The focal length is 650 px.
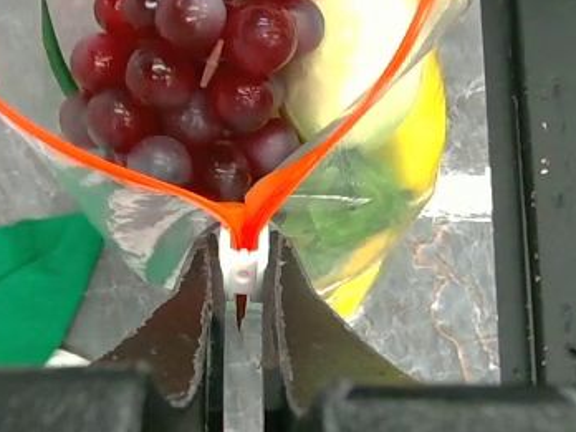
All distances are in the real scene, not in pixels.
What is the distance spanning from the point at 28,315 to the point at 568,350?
0.28 meters

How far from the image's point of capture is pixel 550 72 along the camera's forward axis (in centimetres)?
36.2

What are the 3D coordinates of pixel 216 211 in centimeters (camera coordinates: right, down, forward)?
(-1.5, -0.1, 13.4)

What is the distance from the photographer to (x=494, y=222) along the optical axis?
35.7 centimetres

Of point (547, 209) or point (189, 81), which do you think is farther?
point (547, 209)

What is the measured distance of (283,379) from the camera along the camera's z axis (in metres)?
0.08

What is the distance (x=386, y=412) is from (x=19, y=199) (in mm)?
389

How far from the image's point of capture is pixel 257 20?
173 millimetres

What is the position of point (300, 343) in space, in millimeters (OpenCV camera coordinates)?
(2, 17, 91)

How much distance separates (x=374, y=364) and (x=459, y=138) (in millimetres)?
296

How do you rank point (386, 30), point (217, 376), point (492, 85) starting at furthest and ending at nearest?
point (492, 85), point (386, 30), point (217, 376)

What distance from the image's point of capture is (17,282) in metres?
0.35

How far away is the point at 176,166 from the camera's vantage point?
18.7cm

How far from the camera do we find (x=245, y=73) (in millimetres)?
184

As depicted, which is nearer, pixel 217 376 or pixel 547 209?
pixel 217 376

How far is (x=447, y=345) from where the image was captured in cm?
34.6

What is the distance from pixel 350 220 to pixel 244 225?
0.06m

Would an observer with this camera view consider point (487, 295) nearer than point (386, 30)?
No

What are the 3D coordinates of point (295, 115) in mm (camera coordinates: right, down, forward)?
(2, -31, 197)

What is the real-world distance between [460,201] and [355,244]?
7.04 inches

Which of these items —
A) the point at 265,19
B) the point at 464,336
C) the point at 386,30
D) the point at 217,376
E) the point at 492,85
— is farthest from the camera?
the point at 492,85

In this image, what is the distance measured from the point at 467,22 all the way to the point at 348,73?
0.692ft

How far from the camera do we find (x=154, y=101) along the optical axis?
0.18 m
